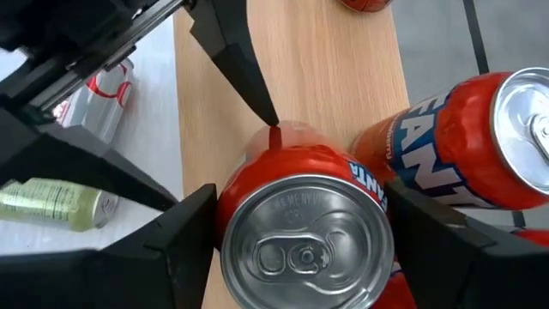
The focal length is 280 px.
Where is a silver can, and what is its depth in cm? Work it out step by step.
Pixel: (311, 262)
Edges: (223, 241), (392, 241)
Size in pixels = 392 - 223 = 169 px
Actual size ≈ 5.3 cm
Distance from the camera = focal length * actual size / size in pixels = 280 * 5.3 / 169 = 8.8 cm
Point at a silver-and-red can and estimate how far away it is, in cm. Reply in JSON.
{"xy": [92, 108], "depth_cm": 27.4}
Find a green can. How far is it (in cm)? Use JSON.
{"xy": [75, 206], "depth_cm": 25.5}
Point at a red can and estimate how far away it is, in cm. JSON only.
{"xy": [461, 146], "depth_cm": 11.6}
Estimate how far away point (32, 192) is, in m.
0.249
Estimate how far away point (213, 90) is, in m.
0.213
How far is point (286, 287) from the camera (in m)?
0.086
